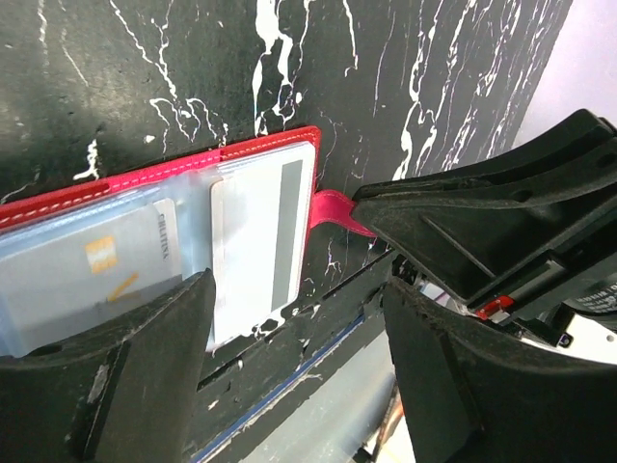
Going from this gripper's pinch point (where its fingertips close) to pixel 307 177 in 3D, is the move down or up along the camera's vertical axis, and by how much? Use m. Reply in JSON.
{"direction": "up", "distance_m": 0.045}

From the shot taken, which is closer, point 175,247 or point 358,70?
point 175,247

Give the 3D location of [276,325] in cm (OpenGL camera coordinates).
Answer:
(-1.6, -5.8, -24.1)

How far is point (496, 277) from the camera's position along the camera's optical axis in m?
0.188

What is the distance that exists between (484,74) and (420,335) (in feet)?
1.051

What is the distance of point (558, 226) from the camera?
16.8 centimetres

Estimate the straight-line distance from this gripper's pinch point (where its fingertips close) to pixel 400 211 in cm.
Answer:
7.6

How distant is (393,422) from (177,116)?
0.794 metres

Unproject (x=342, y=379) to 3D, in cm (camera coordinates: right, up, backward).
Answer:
(4.5, -15.9, -41.4)

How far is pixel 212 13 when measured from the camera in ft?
0.391

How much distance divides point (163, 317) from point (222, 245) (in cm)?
5.9

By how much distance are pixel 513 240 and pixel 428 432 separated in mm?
124

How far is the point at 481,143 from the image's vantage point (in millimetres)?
426

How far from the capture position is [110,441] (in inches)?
2.84

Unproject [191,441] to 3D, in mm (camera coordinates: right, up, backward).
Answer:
(-68, -127, -230)

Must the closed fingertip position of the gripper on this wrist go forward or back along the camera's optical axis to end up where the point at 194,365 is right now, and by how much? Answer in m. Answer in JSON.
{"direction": "back", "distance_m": 0.025}

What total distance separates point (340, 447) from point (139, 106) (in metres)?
0.592

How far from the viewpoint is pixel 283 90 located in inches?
6.20

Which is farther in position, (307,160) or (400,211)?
(400,211)

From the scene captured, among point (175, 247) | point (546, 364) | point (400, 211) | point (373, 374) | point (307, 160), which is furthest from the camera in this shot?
point (373, 374)

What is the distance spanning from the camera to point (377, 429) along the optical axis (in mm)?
771

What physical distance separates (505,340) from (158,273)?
110mm

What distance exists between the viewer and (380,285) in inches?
14.89

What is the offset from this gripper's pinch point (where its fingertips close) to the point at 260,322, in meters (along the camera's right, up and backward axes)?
(-0.022, -0.034, -0.076)

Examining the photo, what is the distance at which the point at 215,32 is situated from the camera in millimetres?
122

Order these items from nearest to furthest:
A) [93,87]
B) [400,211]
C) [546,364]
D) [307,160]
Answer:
[546,364]
[93,87]
[307,160]
[400,211]

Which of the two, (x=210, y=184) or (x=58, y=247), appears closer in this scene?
(x=58, y=247)
